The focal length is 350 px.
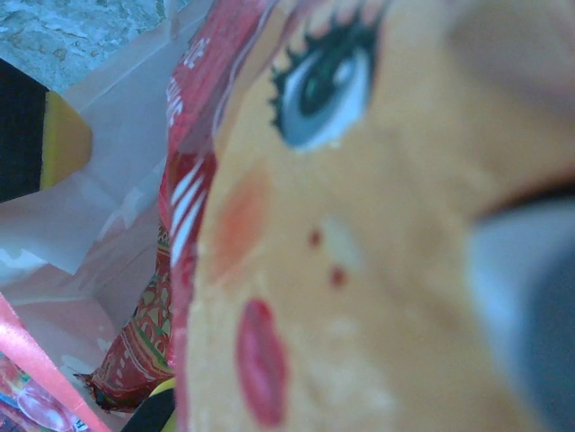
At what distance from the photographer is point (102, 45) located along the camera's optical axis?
40.4 centimetres

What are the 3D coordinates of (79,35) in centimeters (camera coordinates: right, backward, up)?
(-24.1, -40.0, 20.8)

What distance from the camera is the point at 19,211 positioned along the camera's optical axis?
147mm

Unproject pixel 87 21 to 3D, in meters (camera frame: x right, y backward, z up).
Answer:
(-0.235, -0.406, 0.228)

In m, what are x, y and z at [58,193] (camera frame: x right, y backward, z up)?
(-0.105, -0.159, 0.011)

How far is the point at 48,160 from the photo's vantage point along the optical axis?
12.5 cm

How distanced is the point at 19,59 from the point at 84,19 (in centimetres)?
8.6

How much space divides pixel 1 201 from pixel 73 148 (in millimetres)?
37

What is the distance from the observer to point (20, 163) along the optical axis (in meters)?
0.12

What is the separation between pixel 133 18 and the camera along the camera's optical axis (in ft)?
1.38

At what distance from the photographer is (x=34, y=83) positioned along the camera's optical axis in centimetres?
11.6

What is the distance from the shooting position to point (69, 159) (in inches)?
5.53

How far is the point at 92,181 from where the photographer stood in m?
0.17

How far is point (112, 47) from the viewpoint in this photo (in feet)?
1.33
